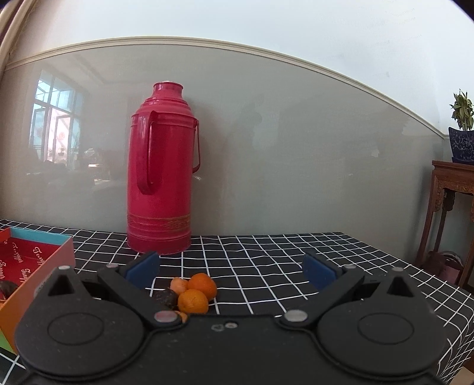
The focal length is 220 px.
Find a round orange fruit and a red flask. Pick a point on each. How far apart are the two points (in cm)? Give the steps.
Round orange fruit: pixel (200, 281), depth ≈ 27.1 cm
Red flask: pixel (165, 125), depth ≈ 37.7 cm
Gap across the image ≈ 25.7 cm
Depth gap = 37.7 − 27.1 = 10.6 cm
Total distance = √(gap across the image² + depth gap²) = √(25.7² + 10.6²) = 27.8 cm
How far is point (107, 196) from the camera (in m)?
0.508
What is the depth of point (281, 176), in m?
0.604
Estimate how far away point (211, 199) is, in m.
0.570
